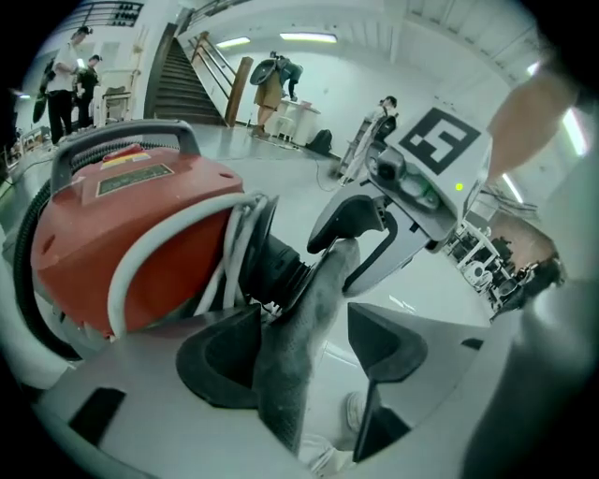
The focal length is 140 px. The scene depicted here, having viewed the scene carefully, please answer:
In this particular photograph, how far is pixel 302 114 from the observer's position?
83.60 inches

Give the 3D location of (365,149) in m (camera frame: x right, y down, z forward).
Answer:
(1.038, -1.452, 1.970)

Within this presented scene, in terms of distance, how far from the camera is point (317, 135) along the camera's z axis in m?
2.383

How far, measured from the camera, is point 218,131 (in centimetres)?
117.4

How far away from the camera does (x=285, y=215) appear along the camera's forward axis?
0.894 metres

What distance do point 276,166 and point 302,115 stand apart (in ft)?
7.187

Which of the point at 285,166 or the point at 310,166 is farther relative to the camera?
the point at 310,166

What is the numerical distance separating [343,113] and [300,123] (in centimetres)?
85.7

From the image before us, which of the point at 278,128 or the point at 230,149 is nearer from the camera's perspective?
the point at 230,149

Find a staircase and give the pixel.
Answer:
(186, 84)

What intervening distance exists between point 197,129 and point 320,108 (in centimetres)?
240.2

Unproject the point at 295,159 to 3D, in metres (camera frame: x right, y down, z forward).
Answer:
(-0.053, -0.640, 1.063)

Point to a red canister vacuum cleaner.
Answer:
[123,244]

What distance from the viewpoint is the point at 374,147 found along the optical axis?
1870 millimetres

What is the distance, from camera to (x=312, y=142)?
8.189 feet

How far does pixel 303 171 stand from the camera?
1.309 meters

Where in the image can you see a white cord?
[158,231]

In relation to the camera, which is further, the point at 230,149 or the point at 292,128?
the point at 292,128

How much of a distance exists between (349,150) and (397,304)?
2514mm

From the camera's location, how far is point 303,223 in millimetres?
907
